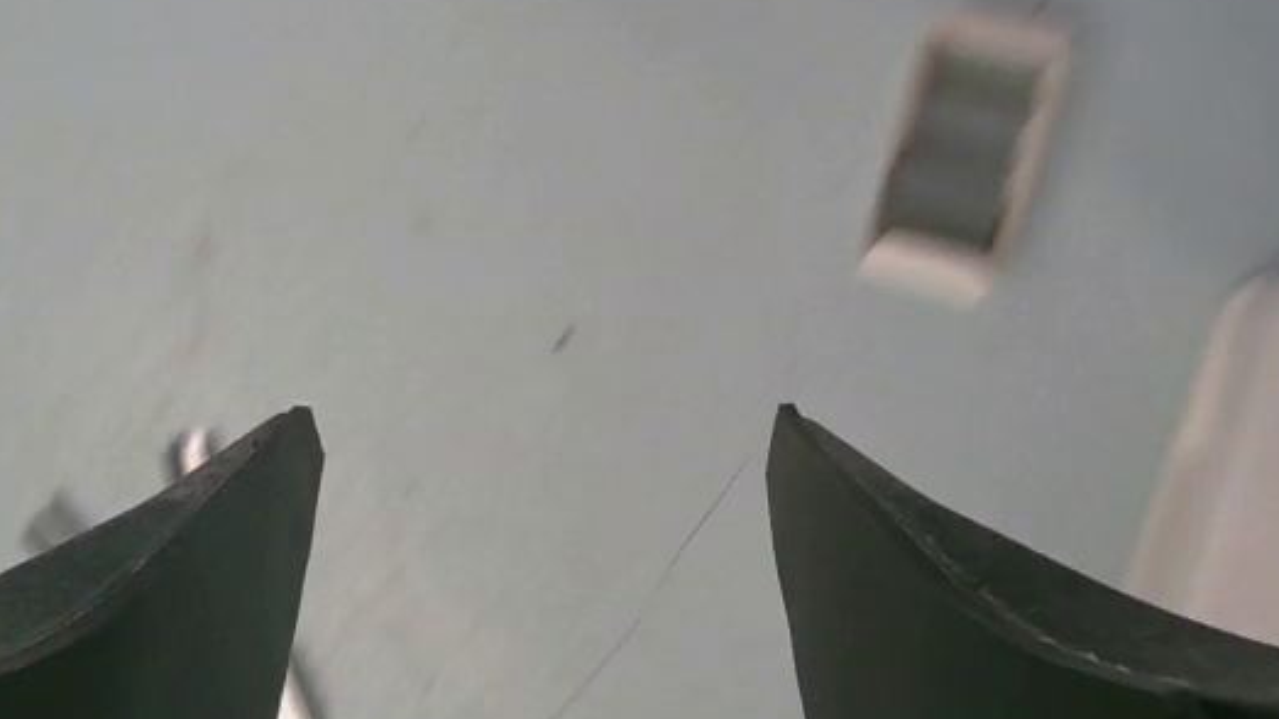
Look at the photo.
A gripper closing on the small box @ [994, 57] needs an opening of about 3 cm.
